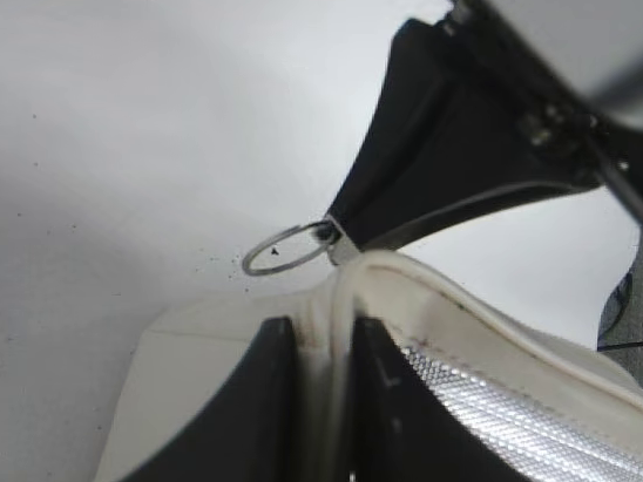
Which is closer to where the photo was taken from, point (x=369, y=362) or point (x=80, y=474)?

point (x=369, y=362)

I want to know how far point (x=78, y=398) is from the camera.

21.4 cm

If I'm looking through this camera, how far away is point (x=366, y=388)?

9.6 cm

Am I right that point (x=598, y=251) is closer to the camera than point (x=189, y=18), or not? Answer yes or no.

no

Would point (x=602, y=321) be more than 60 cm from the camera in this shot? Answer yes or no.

no

